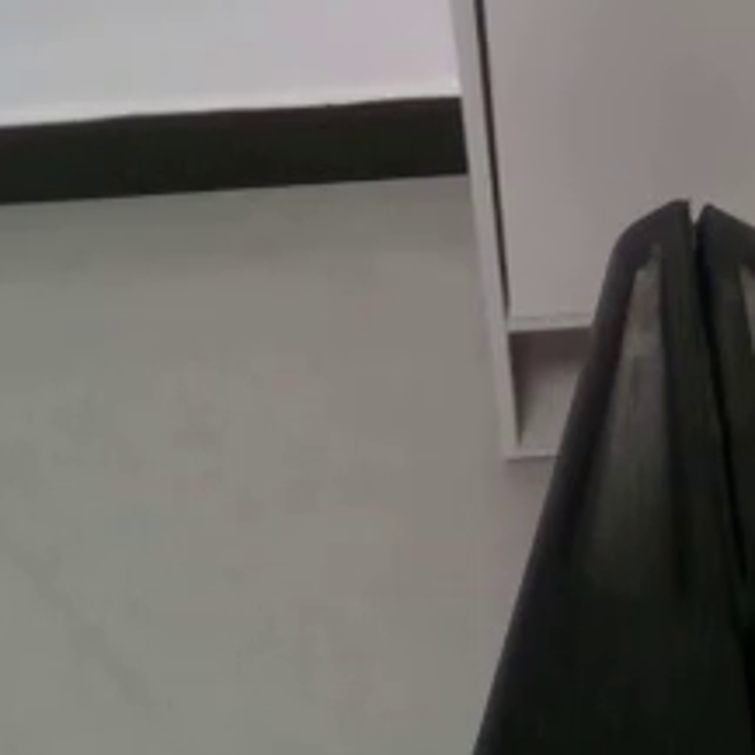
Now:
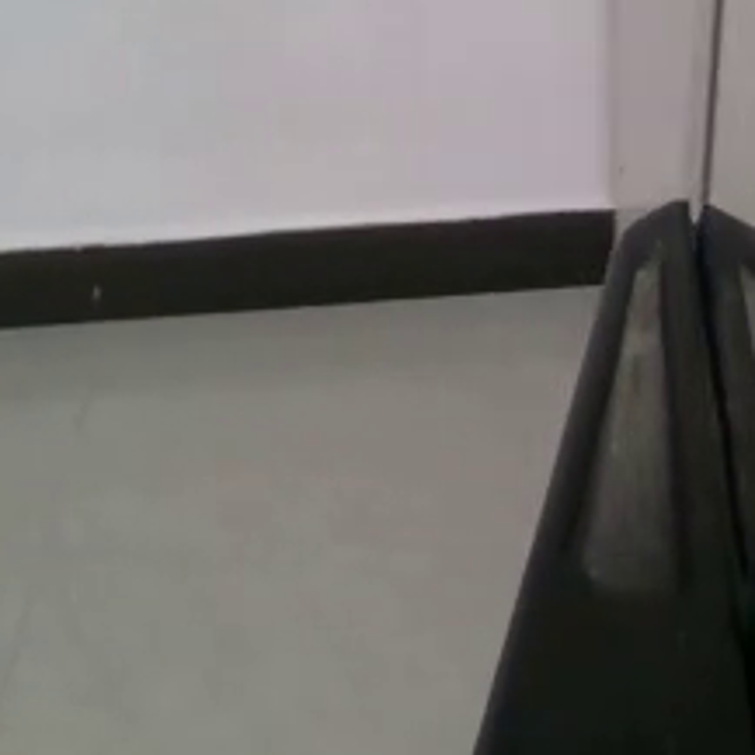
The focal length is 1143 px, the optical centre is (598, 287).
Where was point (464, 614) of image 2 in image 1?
[295, 518]
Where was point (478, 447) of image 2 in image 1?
[325, 346]
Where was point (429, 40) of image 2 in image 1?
out of view
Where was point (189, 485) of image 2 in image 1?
[24, 383]
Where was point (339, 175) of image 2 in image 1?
[178, 59]
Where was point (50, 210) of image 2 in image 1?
out of view
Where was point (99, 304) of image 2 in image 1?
out of view
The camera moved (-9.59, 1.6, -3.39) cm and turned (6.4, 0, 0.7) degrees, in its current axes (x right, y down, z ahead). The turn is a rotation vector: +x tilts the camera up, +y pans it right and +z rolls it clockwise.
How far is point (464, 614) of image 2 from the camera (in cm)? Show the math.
In image 1: (295, 518)
Lens distortion: small
Corrected for the turn = (295, 518) rotated by (-6.4, 0, -0.7) degrees = (290, 658)
Shift in x = 290 - 464 = -174 px
Pixels from centre = 290 - 598 = -308 px
Depth = (focal length * move right - pixels from centre * move ahead) / shift = (1143 * (-9.59) - (-308) * (-3.39)) / (-174) = (-10961.37 - 1044.12) / (-174) = -12005.49 / (-174) = 69.0 cm
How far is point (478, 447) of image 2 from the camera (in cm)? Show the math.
In image 1: (325, 346)
Lens distortion: small
Corrected for the turn = (325, 346) rotated by (-6.4, 0, -0.7) degrees = (323, 479)
Shift in x = 323 - 478 = -155 px
Pixels from centre = 323 - 598 = -275 px
Depth = (focal length * move right - pixels from centre * move ahead) / shift = (1143 * (-9.59) - (-275) * (-3.39)) / (-155) = (-10961.37 - 932.25) / (-155) = -11893.62 / (-155) = 76.7 cm
